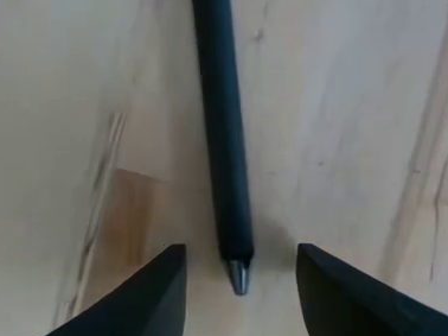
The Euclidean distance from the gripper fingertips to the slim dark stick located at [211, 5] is 6.9 centimeters.
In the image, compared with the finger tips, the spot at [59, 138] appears higher.
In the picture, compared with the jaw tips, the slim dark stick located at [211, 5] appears higher.
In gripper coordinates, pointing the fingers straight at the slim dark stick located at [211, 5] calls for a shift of 1.0 centimeters left and 6.7 centimeters up.
